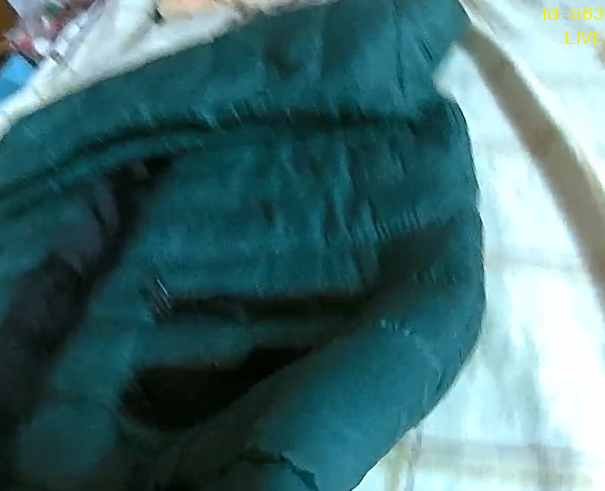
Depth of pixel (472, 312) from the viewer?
Roughly 16.3 cm.
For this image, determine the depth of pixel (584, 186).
I'd say 21.5 cm.
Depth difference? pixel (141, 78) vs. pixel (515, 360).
15.8 cm more distance.
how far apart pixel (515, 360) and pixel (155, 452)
approx 14.5 cm
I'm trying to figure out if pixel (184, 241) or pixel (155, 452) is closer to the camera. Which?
Pixel (155, 452) is the nearer one.
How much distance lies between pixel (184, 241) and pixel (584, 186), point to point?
That's roughly 21.3 cm.
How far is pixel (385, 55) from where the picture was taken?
27.9 cm.
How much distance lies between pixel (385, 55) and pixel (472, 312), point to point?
Around 18.2 cm.
